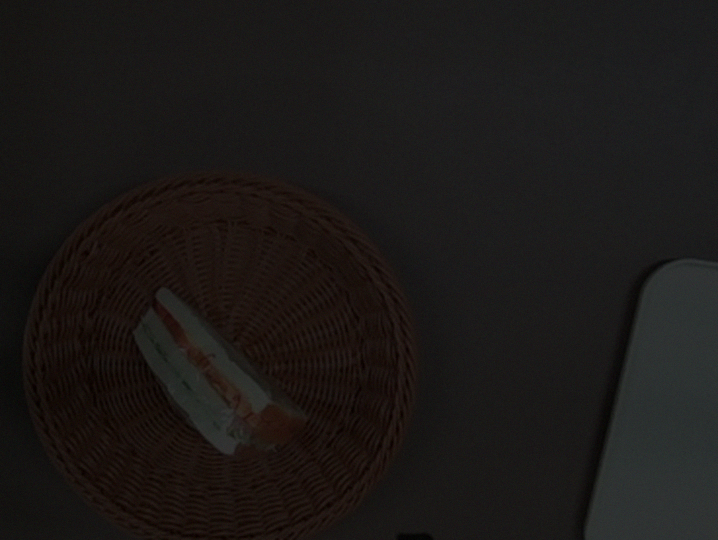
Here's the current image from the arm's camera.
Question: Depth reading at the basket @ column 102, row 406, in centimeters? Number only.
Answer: 58.4

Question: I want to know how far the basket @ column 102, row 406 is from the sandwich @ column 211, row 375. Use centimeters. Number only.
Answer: 13.6

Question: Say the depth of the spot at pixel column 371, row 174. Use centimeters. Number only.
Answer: 59.3

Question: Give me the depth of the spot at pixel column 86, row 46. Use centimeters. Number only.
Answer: 55.9

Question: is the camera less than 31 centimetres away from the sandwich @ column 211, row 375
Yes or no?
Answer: no

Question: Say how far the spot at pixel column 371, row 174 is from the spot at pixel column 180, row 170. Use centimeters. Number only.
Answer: 14.8

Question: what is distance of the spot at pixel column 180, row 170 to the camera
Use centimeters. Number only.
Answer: 57.9

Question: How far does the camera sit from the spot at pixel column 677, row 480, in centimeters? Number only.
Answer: 65.2

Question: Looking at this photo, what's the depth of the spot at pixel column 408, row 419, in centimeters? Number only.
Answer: 57.0

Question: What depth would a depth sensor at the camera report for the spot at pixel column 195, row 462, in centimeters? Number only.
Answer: 59.9

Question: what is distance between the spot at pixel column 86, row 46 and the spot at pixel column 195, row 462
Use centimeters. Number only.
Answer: 33.6

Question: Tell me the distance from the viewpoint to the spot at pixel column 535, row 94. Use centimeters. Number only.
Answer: 59.4

